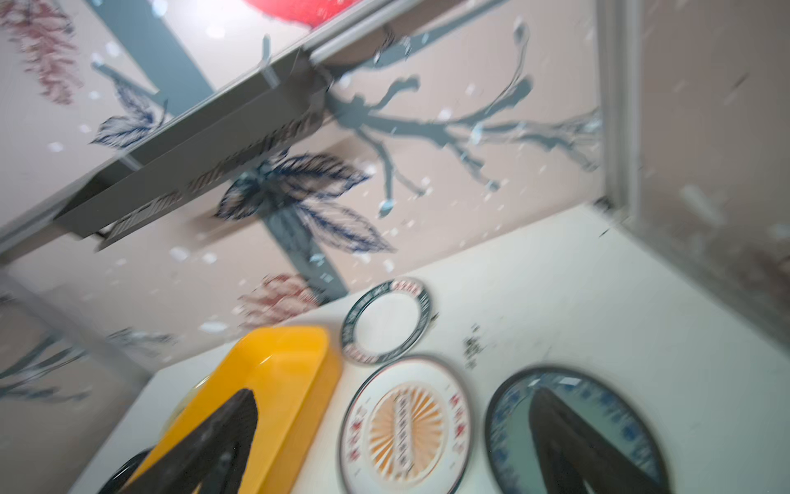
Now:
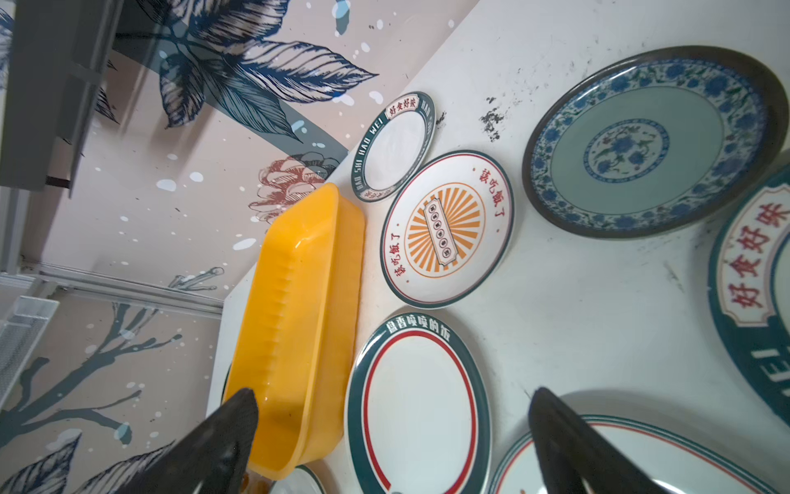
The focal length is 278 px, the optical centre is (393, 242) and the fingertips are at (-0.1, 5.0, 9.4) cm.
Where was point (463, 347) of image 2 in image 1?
out of view
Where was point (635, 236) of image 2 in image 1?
out of view
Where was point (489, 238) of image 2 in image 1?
[443, 468]
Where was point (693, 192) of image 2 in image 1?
out of view
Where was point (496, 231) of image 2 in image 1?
[450, 465]
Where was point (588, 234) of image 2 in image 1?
out of view
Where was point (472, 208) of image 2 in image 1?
[437, 426]
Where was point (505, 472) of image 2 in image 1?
out of view
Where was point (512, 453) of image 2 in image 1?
out of view
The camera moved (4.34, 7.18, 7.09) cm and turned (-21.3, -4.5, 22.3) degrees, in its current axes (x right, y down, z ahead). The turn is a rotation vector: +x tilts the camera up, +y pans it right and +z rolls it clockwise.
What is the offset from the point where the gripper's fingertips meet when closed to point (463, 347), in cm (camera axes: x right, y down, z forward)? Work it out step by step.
Same point in image 1: out of view, so can't triangulate
Estimated depth ≈ 25.3 cm
Right of the camera ≈ 6.4 cm
Down from the camera ≈ 8.9 cm
From the fingertips = (right, down, depth) - fingertips = (6.4, 8.9, 25.3) - (-0.1, 5.0, 9.4) = (6.5, 3.9, 15.9) cm
Between the fingers? no
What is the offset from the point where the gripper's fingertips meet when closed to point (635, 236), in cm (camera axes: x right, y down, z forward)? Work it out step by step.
Same point in image 1: out of view, so can't triangulate
Estimated depth ≈ 19.3 cm
Right of the camera = (x - centre x) × depth / focal length = (635 - 393) × 19.3 / 278 = 16.8 cm
Down from the camera = (y - centre y) × depth / focal length = (236 - 242) × 19.3 / 278 = -0.4 cm
From the fingertips = (right, down, depth) - fingertips = (16.8, -0.4, 19.3) - (-0.1, 5.0, 9.4) = (16.9, -5.4, 9.9) cm
Between the fingers? no
